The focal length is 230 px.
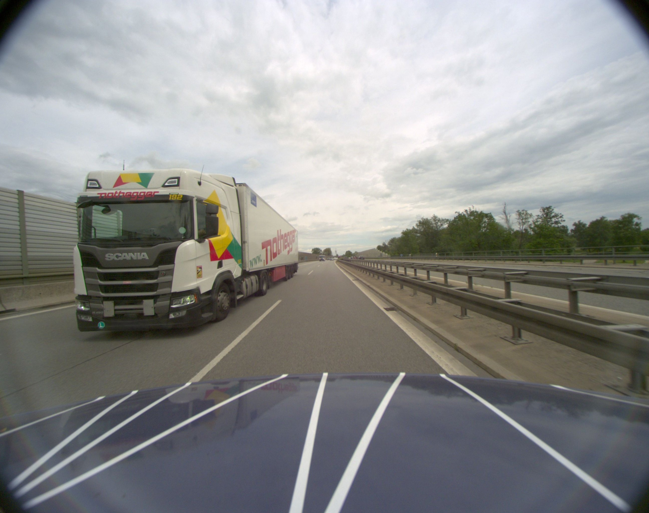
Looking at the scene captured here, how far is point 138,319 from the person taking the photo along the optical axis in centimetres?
453

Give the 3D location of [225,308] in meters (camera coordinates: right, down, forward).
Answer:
(-2.58, 1.26, 5.85)

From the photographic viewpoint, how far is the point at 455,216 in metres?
56.8

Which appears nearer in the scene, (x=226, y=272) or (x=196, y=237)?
(x=196, y=237)

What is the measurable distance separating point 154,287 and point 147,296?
11.3 inches

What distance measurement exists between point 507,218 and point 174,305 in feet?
331

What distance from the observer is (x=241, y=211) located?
7331 mm

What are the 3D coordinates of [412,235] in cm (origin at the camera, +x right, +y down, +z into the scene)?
(2911, -799, 7697)

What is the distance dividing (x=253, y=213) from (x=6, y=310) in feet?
26.6

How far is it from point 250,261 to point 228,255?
5.11 feet

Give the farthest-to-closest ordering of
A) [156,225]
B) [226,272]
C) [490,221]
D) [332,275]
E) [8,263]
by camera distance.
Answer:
1. [490,221]
2. [332,275]
3. [8,263]
4. [156,225]
5. [226,272]

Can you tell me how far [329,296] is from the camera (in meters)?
9.40

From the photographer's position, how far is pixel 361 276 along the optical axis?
1670 cm

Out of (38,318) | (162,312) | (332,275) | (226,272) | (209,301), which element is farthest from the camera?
(332,275)

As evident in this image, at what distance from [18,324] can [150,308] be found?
5763mm

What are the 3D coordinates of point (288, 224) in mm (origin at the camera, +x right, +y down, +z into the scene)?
(-2540, -2359, 15553)

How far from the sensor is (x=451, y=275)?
7096 millimetres

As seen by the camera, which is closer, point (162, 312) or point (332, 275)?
point (162, 312)

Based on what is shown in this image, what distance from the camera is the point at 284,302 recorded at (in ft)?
28.0

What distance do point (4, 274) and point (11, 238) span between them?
4.33 ft

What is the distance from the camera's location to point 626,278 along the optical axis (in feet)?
31.3

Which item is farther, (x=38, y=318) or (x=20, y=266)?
(x=20, y=266)

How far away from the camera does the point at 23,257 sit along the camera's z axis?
28.4 ft
